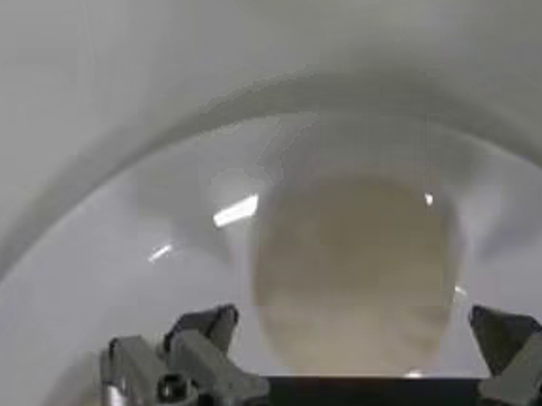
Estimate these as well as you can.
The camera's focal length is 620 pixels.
- how far is it point (357,357) to point (297,34)
Report lengths in mm. Roughly is fine.
= 143
- Please report the distance between the lens and point (312,371). Report lengths in mm. Roughly is fine.
= 262
- distance point (297,53) and point (157,0)
Report lengths in mm. Roughly is fine.
= 66
- Estimate how far from the lens point (357,357) is. Report lengths in mm. Roughly is fine.
= 261
- i need the depth for point (318,261)
Report lengths in mm. Roughly is fine.
= 259
- Need depth of point (157,0) from the camera. Report lengths in mm. Roughly is fine.
= 276
- Depth reading at point (6,210)? Report lengths in mm. Roughly is fine.
= 274
- how far apart point (6,210) and point (312,371)
Report lengths in mm. Roughly is fine.
= 146
